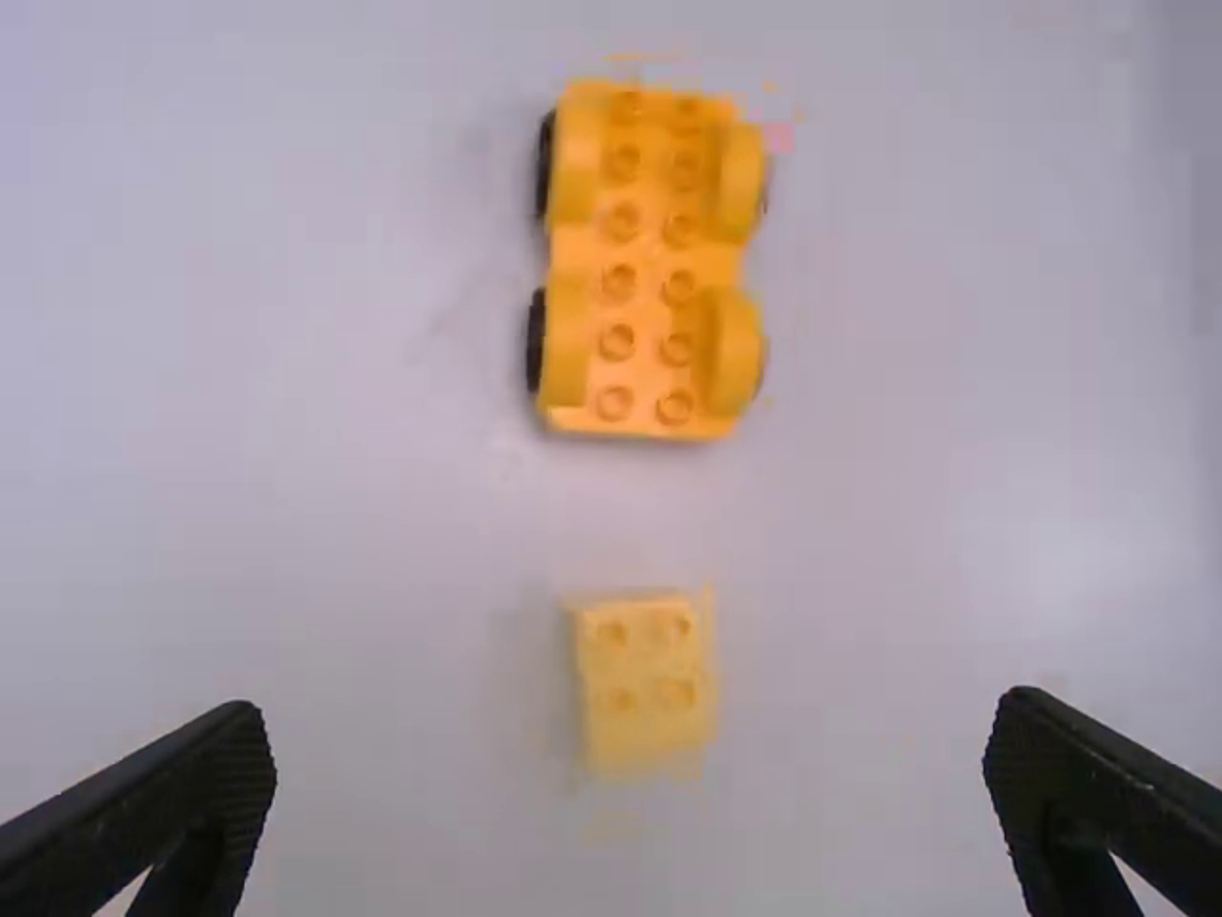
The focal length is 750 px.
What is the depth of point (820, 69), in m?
0.24
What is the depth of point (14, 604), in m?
0.18
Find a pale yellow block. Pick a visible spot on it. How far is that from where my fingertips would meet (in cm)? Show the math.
Where the fingertips would meet: pixel (631, 736), depth ≈ 9.5 cm
Pale yellow block: pixel (644, 681), depth ≈ 18.6 cm
Ahead = object depth − fingertip depth = 18.6 − 9.5 = 9.1 cm
Right of the fingertips ≈ 0.4 cm
Down from the fingertips ≈ 1.9 cm
Straight-line distance = √(ahead² + right² + down²) = √(9.1² + 0.4² + 1.9²) = 9.3 cm
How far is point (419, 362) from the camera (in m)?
0.20
